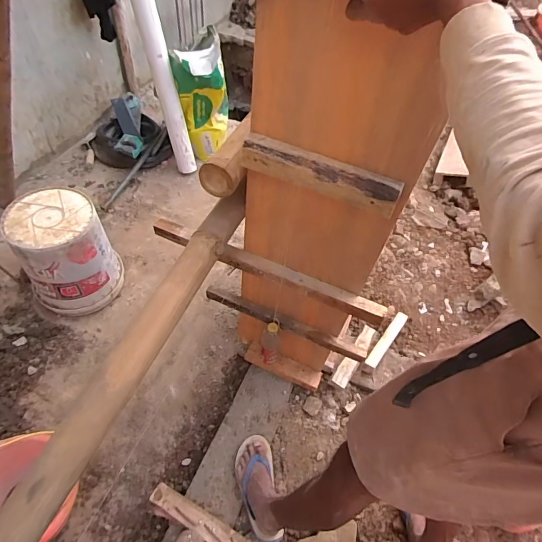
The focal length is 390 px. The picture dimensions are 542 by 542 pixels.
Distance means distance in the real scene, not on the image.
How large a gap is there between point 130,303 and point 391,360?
991 millimetres

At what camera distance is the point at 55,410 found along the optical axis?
1299mm

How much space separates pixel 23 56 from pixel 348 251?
164.2cm

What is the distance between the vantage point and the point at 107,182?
1.886 meters

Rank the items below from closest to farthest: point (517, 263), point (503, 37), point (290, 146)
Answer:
point (517, 263) → point (503, 37) → point (290, 146)

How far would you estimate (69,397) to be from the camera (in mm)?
1331

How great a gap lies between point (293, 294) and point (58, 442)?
680mm

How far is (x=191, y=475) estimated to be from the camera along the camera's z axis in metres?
1.156

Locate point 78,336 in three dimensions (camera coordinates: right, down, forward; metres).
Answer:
(-0.701, 0.237, 1.428)

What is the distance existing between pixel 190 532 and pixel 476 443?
86.7 cm

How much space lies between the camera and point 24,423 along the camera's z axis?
1.252 m

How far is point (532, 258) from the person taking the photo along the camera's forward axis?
253 mm

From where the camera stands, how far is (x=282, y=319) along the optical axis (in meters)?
1.106

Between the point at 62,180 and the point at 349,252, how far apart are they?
1.586 metres

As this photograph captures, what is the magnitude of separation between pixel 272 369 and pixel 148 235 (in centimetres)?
83.5

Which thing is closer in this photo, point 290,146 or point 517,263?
point 517,263

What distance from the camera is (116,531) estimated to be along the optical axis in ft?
3.623

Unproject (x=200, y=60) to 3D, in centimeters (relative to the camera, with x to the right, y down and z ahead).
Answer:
(-29.1, -87.0, 162.7)

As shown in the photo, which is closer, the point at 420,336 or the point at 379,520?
the point at 379,520

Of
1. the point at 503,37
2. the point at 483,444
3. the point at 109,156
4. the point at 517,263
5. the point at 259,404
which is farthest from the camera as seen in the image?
the point at 109,156

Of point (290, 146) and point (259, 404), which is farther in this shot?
point (259, 404)

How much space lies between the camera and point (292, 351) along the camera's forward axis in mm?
1291

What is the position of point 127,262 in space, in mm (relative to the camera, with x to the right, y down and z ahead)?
(-590, -37, 1612)
